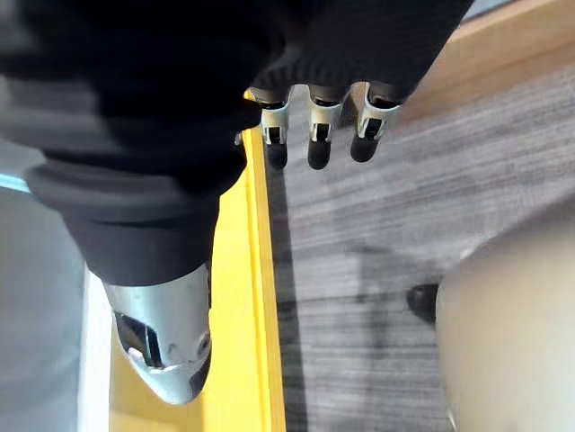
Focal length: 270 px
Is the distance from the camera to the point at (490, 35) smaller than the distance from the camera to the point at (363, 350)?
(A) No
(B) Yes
B
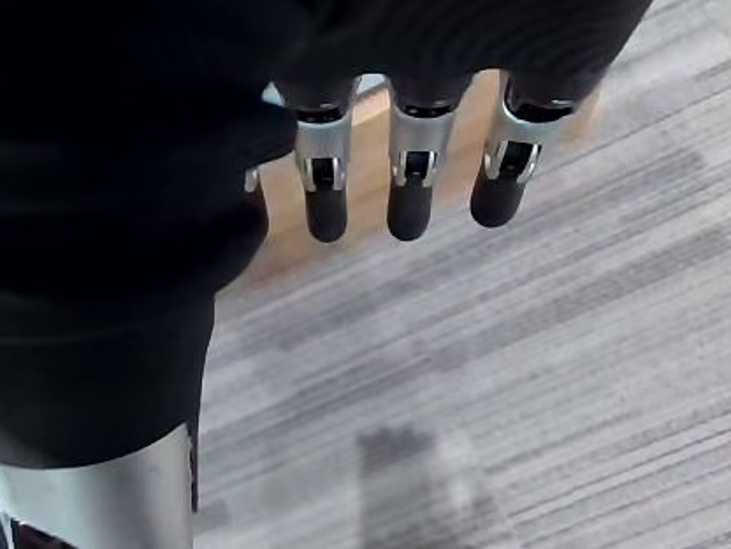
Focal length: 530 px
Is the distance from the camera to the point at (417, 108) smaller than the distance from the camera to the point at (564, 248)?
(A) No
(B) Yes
B
